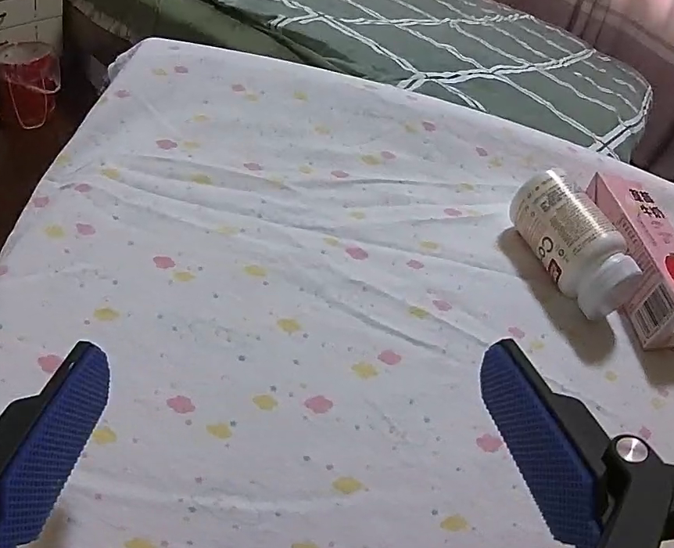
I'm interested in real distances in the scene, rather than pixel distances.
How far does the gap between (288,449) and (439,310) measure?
10.1cm

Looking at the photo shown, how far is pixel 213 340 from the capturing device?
18.3 cm

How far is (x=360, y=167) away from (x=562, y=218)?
0.122 m

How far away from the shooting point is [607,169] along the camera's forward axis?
1.139 ft

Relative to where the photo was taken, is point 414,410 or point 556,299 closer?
point 414,410

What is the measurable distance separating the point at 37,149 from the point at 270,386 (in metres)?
1.554

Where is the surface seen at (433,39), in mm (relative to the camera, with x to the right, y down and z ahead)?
(275, -624, 1176)

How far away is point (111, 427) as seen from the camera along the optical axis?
14.6 cm

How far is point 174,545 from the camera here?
12.7 cm

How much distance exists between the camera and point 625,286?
8.83 inches

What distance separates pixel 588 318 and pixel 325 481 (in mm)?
170

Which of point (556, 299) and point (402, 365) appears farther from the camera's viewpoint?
point (556, 299)

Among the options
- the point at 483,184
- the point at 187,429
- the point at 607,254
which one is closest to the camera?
the point at 187,429

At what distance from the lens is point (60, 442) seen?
0.081 m

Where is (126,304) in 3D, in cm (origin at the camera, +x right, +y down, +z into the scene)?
(-8.4, 1.4, 18.1)

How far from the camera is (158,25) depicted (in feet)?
3.649

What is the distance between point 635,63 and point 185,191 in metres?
3.033

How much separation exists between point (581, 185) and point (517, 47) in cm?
135.0

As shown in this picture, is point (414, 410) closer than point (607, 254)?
Yes

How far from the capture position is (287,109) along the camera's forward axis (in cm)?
29.2

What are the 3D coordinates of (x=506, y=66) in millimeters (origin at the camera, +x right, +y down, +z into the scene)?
(476, -548, 1172)

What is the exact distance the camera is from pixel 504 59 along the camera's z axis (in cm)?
122.8

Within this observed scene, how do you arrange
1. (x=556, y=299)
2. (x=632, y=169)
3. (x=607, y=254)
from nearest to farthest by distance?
(x=607, y=254) → (x=556, y=299) → (x=632, y=169)
